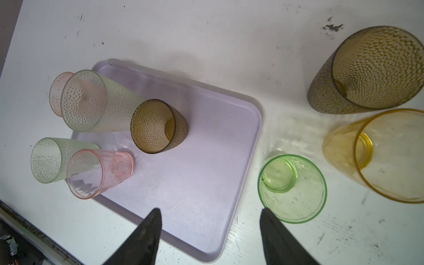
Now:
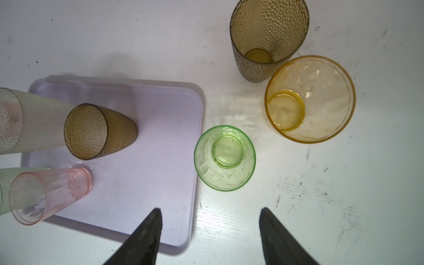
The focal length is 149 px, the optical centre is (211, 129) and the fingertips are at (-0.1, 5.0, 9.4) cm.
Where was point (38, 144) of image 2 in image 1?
[107, 127]
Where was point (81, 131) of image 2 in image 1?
[142, 123]
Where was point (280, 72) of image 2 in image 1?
[377, 118]
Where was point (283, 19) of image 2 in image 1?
[381, 61]
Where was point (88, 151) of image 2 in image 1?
[146, 143]
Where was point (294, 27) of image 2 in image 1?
[397, 73]
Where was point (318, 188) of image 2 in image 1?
[369, 238]
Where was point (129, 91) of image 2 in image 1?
[187, 91]
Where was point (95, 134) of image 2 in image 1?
[151, 126]
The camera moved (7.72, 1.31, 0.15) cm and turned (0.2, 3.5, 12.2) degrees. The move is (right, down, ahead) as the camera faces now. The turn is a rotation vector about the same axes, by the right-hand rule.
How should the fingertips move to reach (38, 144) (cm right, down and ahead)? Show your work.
In image 1: (107, 127)
Lens distortion: small
With the camera's turn undone = (107, 127) rotated by (-0.2, -3.5, -12.2) degrees = (95, 151)
Shift in x = 95 - 38 = 57 px
Pixels from centre = 95 - 211 = -116 px
Depth = (focal length * move right - pixels from centre * move ahead) / shift = (149 * 7.72 - (-116) * 0.15) / 57 = (1150.28 - (-17.4)) / 57 = 1167.68 / 57 = 20.5 cm
Right of the camera ~ -23.9 cm
Down from the camera ~ 1.8 cm
Offset = (right, down, depth) - fingertips = (-23.9, 1.8, 20.5) - (-0.1, 5.0, 9.4) = (-23.8, -3.2, 11.1) cm
Between the fingers? no
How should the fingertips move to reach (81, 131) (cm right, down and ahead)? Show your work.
In image 1: (142, 123)
Lens distortion: small
With the camera's turn undone = (142, 123) rotated by (-0.2, -3.5, -12.2) degrees = (131, 139)
Shift in x = 131 - 81 = 50 px
Pixels from centre = 131 - 211 = -80 px
Depth = (focal length * move right - pixels from centre * move ahead) / shift = (149 * 7.72 - (-80) * 0.15) / 50 = (1150.28 - (-12)) / 50 = 1162.28 / 50 = 23.2 cm
Right of the camera = (x - centre x) * depth / focal length = (81 - 211) * 23.2 / 149 = -20.2 cm
Down from the camera = (y - centre y) * depth / focal length = (131 - 129) * 23.2 / 149 = 0.3 cm
Offset = (right, down, depth) - fingertips = (-20.2, 0.3, 23.2) - (-0.1, 5.0, 9.4) = (-20.1, -4.7, 13.8) cm
Between the fingers? no
